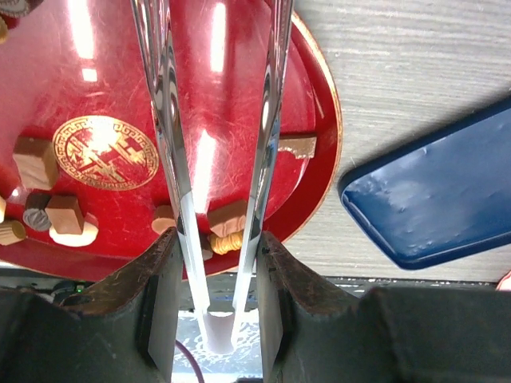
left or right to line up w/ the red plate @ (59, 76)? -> Left.
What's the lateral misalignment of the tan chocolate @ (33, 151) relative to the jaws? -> Left 4.6 inches.
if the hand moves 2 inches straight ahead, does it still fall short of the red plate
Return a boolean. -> True
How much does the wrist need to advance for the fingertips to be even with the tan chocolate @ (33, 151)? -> 3.1 inches.
